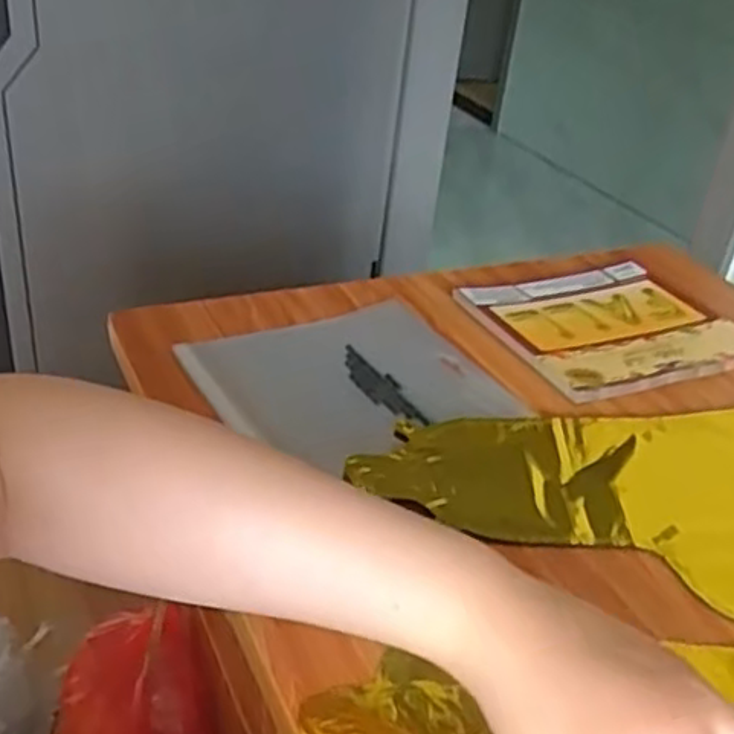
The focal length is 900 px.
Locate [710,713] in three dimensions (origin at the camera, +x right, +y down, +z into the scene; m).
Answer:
(0.124, 0.126, 0.329)

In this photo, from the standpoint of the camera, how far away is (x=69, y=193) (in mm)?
1929

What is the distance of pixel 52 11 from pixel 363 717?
136.3 centimetres

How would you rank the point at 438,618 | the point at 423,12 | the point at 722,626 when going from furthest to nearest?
the point at 423,12 → the point at 722,626 → the point at 438,618

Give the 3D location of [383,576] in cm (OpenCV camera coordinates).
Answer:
(0.6, 8.3, 35.2)

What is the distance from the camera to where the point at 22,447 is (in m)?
0.36

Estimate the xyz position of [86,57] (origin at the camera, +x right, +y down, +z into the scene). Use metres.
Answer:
(-0.487, -0.533, 1.563)

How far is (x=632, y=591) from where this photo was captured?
492mm

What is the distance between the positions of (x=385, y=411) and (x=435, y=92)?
1.52 meters

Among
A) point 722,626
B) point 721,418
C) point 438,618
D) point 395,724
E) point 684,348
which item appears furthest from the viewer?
point 684,348

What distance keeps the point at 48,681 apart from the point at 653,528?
880 millimetres

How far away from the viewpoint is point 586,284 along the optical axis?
812 millimetres

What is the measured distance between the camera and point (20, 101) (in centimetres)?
161.6

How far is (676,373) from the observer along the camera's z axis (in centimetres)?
69.9

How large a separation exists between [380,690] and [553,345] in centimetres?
35.9

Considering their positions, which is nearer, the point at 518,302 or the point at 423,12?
the point at 518,302

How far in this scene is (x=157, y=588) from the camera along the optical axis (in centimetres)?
38.1

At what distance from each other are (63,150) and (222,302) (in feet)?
3.92

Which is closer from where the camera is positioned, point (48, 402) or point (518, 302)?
point (48, 402)

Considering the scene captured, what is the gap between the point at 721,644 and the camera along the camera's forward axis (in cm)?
46.1

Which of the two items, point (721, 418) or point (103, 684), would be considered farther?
point (103, 684)

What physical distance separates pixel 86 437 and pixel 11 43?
1273mm

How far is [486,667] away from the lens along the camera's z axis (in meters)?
0.34
